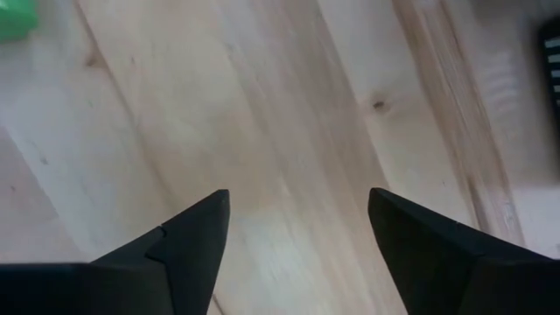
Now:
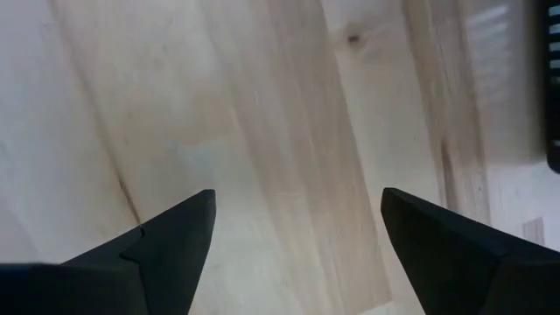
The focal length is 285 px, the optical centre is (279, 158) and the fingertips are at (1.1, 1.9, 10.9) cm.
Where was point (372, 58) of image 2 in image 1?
[396, 117]
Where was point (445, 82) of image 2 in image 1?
[464, 129]
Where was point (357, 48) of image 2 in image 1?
[382, 112]
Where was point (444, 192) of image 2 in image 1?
[477, 224]
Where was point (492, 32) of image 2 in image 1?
[500, 82]
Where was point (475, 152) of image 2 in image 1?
[501, 185]
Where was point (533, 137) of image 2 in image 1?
[554, 166]
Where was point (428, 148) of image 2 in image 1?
[456, 186]
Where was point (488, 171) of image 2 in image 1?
[516, 201]
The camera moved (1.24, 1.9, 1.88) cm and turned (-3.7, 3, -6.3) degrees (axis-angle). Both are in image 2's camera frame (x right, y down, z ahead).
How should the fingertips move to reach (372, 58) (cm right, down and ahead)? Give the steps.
In image 1: (396, 117)
Lens distortion: small
With the camera's turn undone = (396, 117) rotated by (3.7, -3, 6.3) degrees = (385, 111)
Disparity in y = 111 - 58 = 53 px
Pixels from centre = 111 - 158 = -47 px
Depth = (focal length * move down - pixels from centre * move ahead) / disparity = (285 * 1.9 - (-47) * 1.88) / 53 = (541.5 - (-88.36)) / 53 = 629.86 / 53 = 11.9 cm
Right of the camera = (x - centre x) * depth / focal length = (372 - 279) * 11.9 / 285 = 3.9 cm
Down from the camera = (y - centre y) * depth / focal length = (58 - 158) * 11.9 / 285 = -4.2 cm
From the fingertips = (right, down, depth) - fingertips = (3.9, -4.2, 11.9) - (1.1, 1.9, 10.9) = (2.8, -6.1, 1.0) cm
Between the fingers? no
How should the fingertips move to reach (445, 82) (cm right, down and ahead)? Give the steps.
In image 1: (464, 129)
Lens distortion: small
With the camera's turn undone = (464, 129) rotated by (3.7, -3, 6.3) degrees = (448, 131)
Disparity in y = 131 - 82 = 49 px
Pixels from centre = 131 - 158 = -27 px
Depth = (focal length * move down - pixels from centre * move ahead) / disparity = (285 * 1.9 - (-27) * 1.88) / 49 = (541.5 - (-50.76)) / 49 = 592.26 / 49 = 12.1 cm
Right of the camera = (x - centre x) * depth / focal length = (445 - 279) * 12.1 / 285 = 7.0 cm
Down from the camera = (y - centre y) * depth / focal length = (82 - 158) * 12.1 / 285 = -3.2 cm
From the fingertips = (right, down, depth) - fingertips = (7.0, -3.2, 12.1) - (1.1, 1.9, 10.9) = (5.9, -5.1, 1.2) cm
Between the fingers? no
